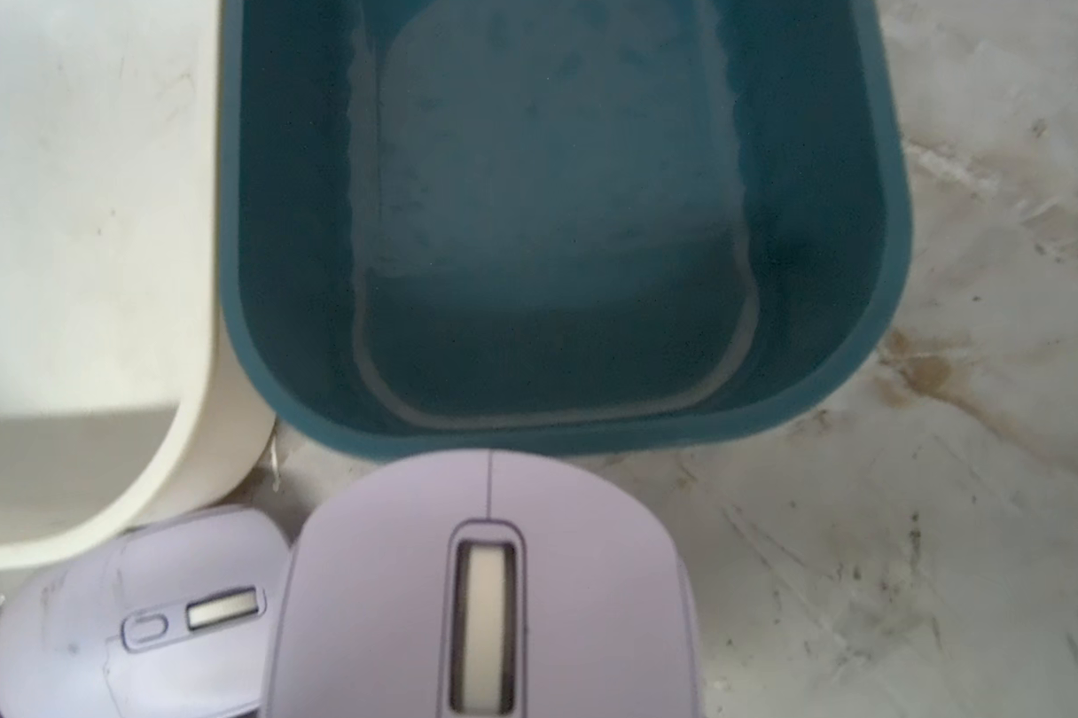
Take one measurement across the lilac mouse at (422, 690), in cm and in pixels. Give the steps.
Actual size ≈ 5.0 cm
Edges: (265, 690), (699, 690)
Size in the image = 699 - 265 = 434 px
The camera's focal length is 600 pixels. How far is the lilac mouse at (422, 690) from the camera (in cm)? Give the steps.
Depth = focal length * actual size / size in the image = 600 * 5.0 / 434 = 6.9 cm
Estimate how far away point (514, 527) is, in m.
0.08
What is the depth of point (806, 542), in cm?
18.3
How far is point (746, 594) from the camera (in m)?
0.18
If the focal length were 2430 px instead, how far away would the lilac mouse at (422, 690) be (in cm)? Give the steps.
Depth = focal length * actual size / size in the image = 2430 * 5.0 / 434 = 28.0 cm
